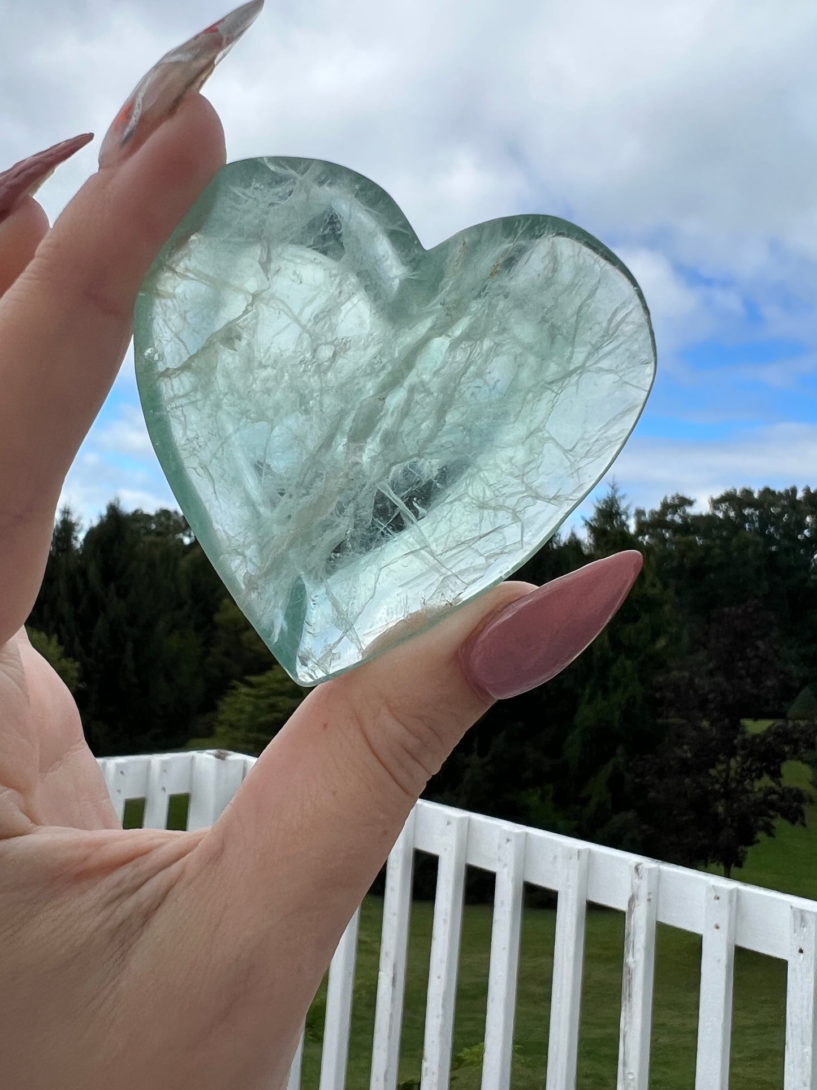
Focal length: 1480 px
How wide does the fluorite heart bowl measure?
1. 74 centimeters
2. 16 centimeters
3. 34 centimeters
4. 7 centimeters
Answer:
4. 7 centimeters
